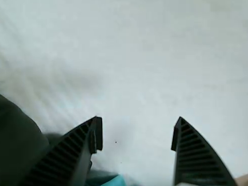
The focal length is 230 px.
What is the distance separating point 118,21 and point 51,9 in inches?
1.61

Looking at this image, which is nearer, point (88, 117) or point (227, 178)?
point (227, 178)

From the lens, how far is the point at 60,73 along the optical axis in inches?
6.05

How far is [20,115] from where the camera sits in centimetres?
15.5

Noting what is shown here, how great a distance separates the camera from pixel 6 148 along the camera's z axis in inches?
5.69

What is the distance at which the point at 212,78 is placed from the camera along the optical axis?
175 millimetres

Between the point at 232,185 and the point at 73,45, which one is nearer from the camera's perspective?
the point at 232,185

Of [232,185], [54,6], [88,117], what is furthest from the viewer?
[88,117]

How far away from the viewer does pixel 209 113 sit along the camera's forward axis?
191 millimetres

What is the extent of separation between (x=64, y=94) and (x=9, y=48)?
47 millimetres

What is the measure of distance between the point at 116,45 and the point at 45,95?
6.2 cm

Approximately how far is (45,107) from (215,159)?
11.8 cm

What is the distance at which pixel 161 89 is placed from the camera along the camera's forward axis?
0.173 meters

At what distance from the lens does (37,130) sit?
0.527ft

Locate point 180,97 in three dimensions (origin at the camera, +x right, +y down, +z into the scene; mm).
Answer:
(43, 3, 179)

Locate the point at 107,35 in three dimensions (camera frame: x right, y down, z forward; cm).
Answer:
(-1.0, -3.7, 14.6)

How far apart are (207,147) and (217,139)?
11.7 cm

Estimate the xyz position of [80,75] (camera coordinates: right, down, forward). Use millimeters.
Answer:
(-30, -12, 157)

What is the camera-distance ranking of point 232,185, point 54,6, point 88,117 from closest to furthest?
point 232,185
point 54,6
point 88,117

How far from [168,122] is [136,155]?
42 mm

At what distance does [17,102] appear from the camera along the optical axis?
159 mm

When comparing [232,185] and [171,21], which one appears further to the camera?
[171,21]

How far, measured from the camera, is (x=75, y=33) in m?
0.142
